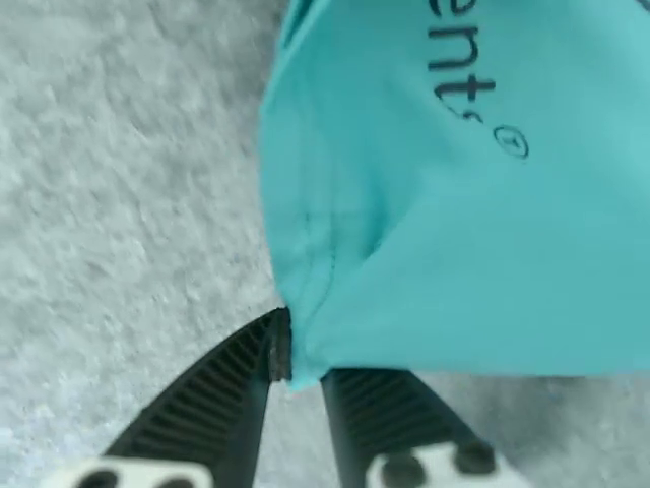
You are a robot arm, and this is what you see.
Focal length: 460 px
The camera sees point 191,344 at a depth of 0.205 m.
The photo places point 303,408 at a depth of 0.227 m.
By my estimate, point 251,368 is 0.108 m from the camera.
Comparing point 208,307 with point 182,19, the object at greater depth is point 208,307.
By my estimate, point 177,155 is 0.162 m from the camera.
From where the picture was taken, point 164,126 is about 0.156 m away.
